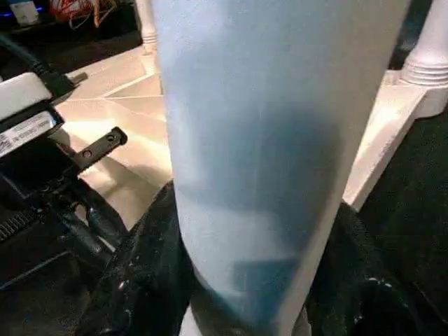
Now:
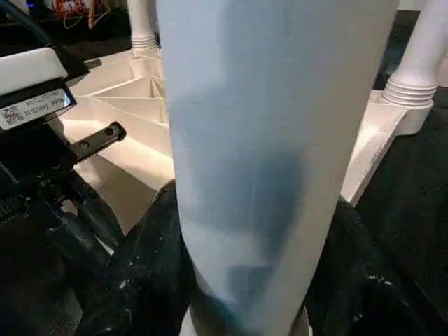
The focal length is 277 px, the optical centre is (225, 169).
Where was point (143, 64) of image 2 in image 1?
[153, 59]
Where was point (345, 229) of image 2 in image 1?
on the gripper
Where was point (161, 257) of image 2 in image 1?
on the gripper
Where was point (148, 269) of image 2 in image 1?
on the gripper
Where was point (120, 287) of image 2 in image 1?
on the gripper
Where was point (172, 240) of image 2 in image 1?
on the gripper
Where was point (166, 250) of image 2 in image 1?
on the gripper
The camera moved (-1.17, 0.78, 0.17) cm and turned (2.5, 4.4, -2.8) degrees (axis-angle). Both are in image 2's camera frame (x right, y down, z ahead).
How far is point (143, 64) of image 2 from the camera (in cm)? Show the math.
In image 1: (153, 59)
Lens distortion: small
Without the rotation = (153, 59) rotated by (-2.5, -4.4, 2.8) degrees = (136, 67)
Disparity in x = 136 - 143 = -7 px, too small to triangulate
Estimated depth ~ 52.6 cm
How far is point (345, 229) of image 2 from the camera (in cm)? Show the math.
In image 1: it moves with the camera, so can't triangulate
Estimated depth ~ 7.1 cm
